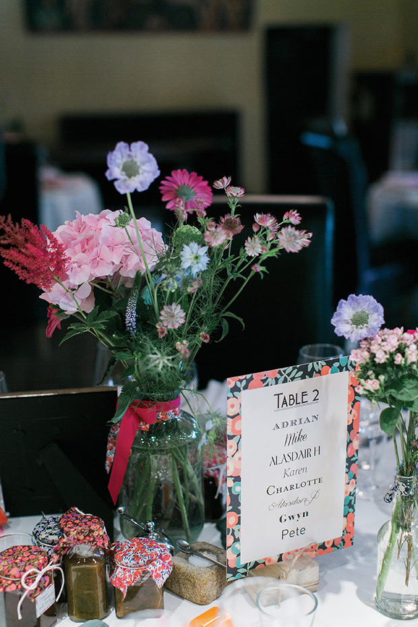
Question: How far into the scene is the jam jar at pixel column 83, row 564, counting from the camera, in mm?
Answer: 957mm

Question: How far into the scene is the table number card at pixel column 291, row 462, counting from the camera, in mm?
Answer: 1015mm

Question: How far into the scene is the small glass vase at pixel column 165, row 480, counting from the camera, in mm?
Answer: 1042mm

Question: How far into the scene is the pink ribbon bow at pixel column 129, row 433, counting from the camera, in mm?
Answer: 1015mm

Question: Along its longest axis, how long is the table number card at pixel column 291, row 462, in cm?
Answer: 20.4cm

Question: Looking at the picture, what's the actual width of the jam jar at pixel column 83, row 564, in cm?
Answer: 4.0cm

